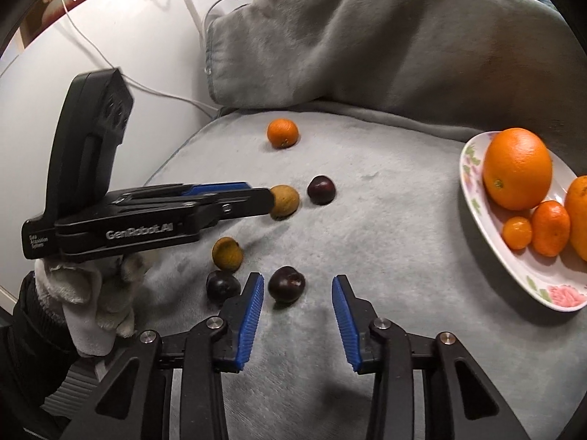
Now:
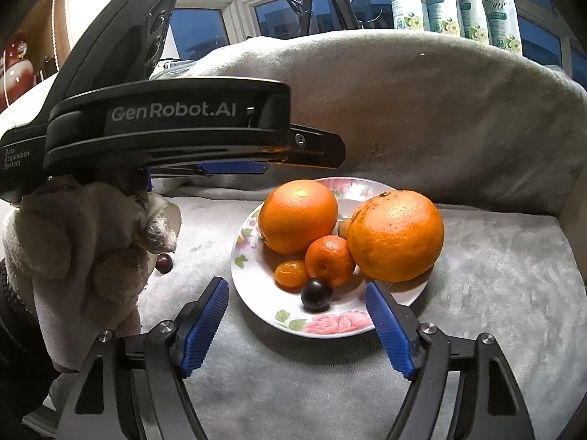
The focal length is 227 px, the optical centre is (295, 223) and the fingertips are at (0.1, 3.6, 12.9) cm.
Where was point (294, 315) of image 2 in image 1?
[537, 283]
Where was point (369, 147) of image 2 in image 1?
[552, 119]
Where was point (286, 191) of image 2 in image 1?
[516, 137]
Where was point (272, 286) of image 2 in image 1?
[503, 244]
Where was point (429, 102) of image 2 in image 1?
out of view
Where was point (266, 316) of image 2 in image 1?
[523, 282]
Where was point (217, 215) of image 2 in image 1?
[386, 140]
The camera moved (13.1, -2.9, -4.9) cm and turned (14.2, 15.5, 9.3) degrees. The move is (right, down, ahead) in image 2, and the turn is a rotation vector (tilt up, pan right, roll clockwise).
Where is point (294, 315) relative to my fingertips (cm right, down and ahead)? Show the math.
Same point in image 1: (537, 283)
Lens distortion: too large to triangulate
Depth by eye ≈ 15.1 cm
Right of the camera ≈ 0.0 cm
Down from the camera ≈ 6.5 cm
From the fingertips = (right, down, depth) - fingertips = (0.0, 6.5, 15.1) - (0.1, 3.6, 12.9) = (-0.1, 2.9, 2.2) cm
If I closed now, would that point be between the fingertips? no
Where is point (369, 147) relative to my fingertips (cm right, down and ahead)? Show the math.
Same point in image 1: (552, 119)
Lens distortion: too large to triangulate
Depth by eye ≈ 22.7 cm
Right of the camera ≈ 8.0 cm
Down from the camera ≈ -8.2 cm
From the fingertips = (right, down, depth) - fingertips = (8.0, -8.2, 22.7) - (0.1, 3.6, 12.9) = (7.9, -11.8, 9.8) cm
If I closed now, would that point be between the fingertips? no
